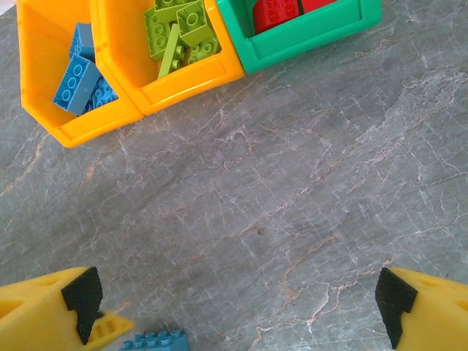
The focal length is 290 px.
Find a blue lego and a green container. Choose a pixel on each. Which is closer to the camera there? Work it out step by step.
Blue lego: pixel (72, 96), depth ~ 32.8 cm
Green container: pixel (341, 18), depth ~ 23.1 cm
Depths: 23.1 < 32.8
Closer to the camera: green container
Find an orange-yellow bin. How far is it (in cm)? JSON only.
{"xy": [124, 61], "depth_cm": 28.4}
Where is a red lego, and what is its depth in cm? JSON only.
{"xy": [270, 14], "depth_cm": 27.3}
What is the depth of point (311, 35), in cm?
23.9
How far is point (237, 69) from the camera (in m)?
0.259
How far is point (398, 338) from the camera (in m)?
0.083
